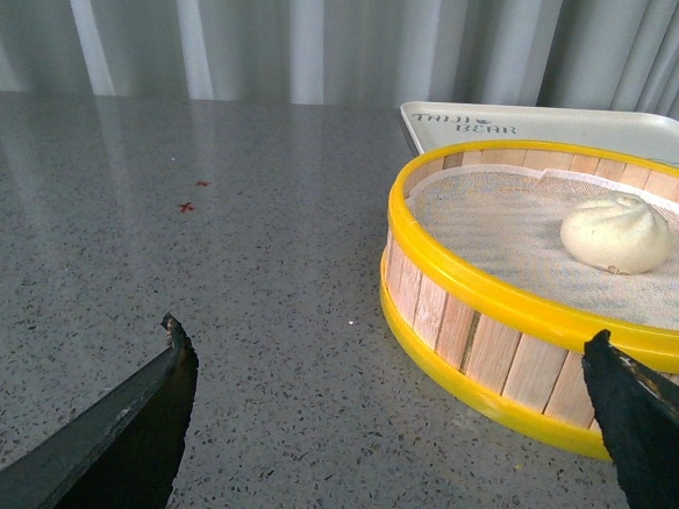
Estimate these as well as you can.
Input: I want to know how far pixel [123, 87] is from the camera. Tell me briefly.
Output: Roughly 669 millimeters from the viewpoint.
Input: Can you tell how far the steamer basket at [485, 346] is from the camera? Tell me briefly.
Output: 195 millimeters.
Input: Which one is deeper in the image, pixel [312, 436] or pixel [437, 215]? Answer in a sentence.
Output: Pixel [437, 215] is more distant.
Input: Let me know the depth of pixel [662, 115]. Tell me briefly.
Output: Somewhere near 675 millimeters.
Input: Can you tell if pixel [526, 418] is closer to the camera than pixel [42, 449]? (Y/N)
Output: N.
Input: How far is pixel [562, 494] from where the picture was taken? Tell me briefly.
Output: 179 millimeters from the camera.
